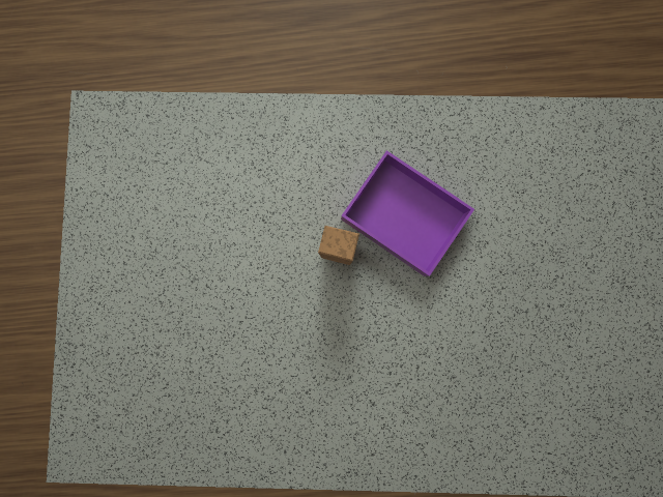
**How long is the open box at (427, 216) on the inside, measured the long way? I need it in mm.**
66 mm

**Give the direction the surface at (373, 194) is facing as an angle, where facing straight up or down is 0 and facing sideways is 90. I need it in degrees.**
0°

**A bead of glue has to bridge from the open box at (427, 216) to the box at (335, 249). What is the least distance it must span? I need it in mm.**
8 mm

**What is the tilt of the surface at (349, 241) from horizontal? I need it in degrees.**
1°

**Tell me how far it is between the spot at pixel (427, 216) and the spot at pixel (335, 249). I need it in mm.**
90 mm

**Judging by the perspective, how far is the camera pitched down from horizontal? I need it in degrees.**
86°

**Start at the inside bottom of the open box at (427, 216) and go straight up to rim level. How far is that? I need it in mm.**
17 mm

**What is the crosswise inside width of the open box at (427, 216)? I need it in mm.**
50 mm

